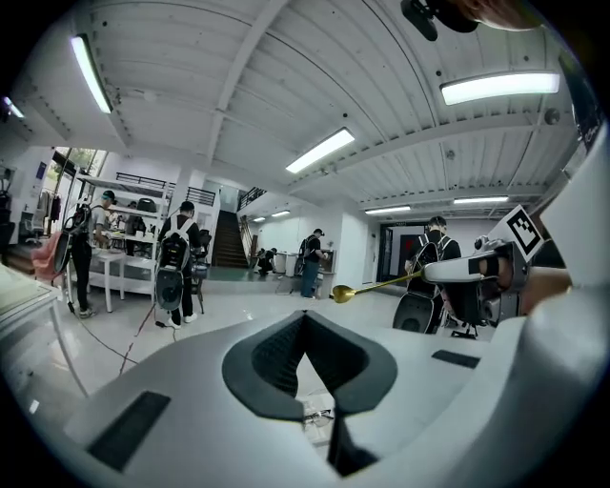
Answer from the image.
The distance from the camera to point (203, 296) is 2.42 m.
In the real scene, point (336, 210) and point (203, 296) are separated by 3.80 m, point to point.
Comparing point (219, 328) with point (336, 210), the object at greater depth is point (336, 210).
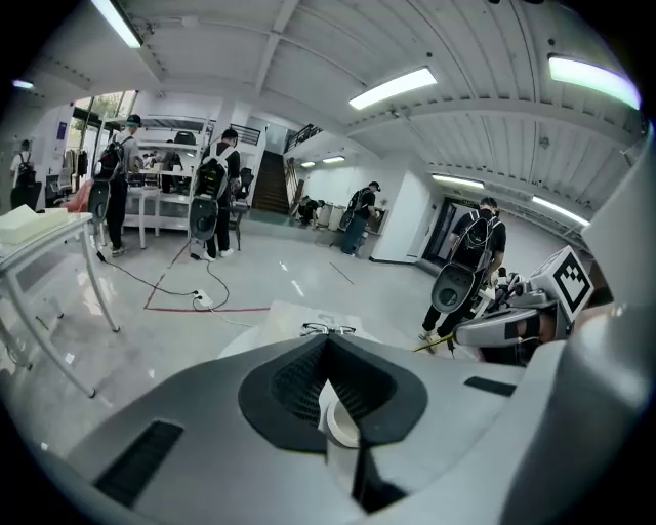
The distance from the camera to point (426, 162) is 3.04 m.
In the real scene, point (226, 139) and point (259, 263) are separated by 1.59 m, point to point.
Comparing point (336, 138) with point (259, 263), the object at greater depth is point (336, 138).
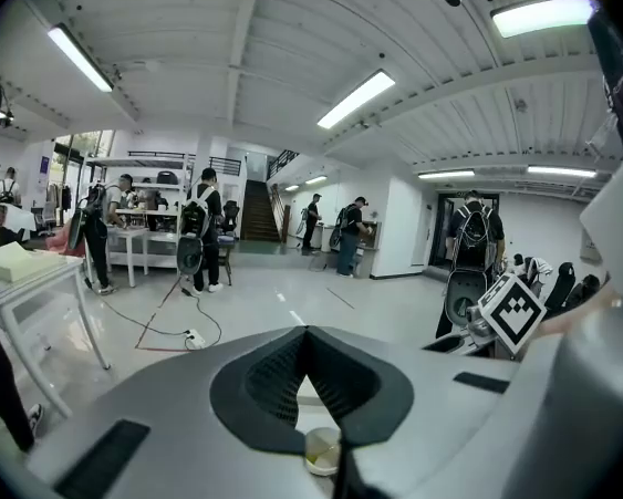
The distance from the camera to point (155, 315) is 1.22 m.
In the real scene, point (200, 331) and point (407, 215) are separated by 4.50 m, point to point.
